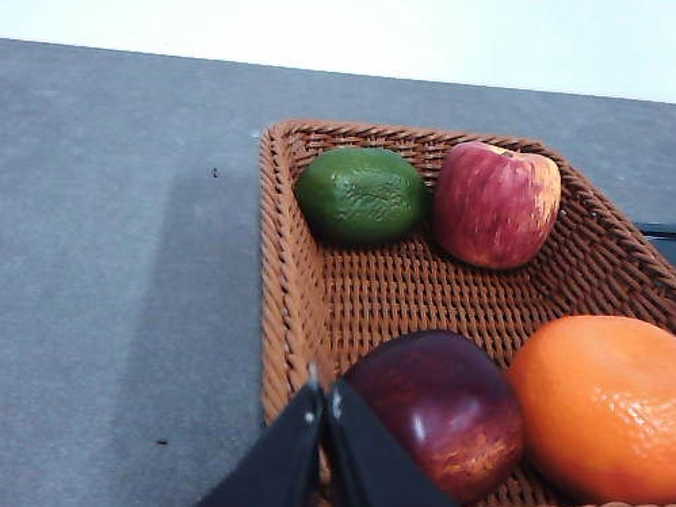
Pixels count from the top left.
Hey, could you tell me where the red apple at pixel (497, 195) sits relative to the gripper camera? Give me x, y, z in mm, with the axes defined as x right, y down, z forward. (91, -31, 334)
